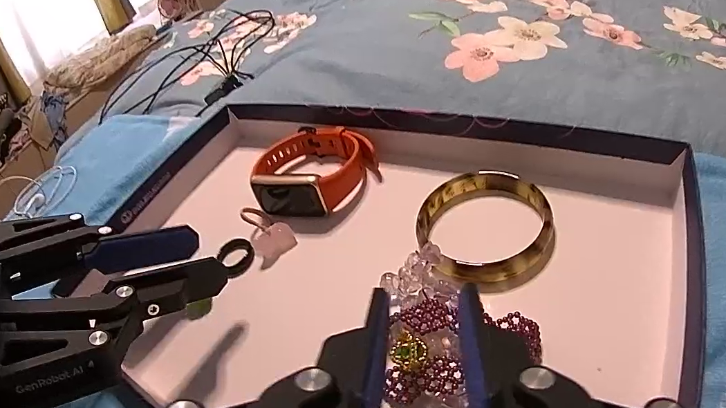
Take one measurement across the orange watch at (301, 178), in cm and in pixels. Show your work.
Actual size ≈ 7.0 cm
Opposite edges: (261, 208), (363, 135)
Apparent size = √((363 - 261)² + (208 - 135)²) = 125 px
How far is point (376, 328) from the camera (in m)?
0.095
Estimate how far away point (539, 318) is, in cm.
15.6
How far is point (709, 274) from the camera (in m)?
0.149
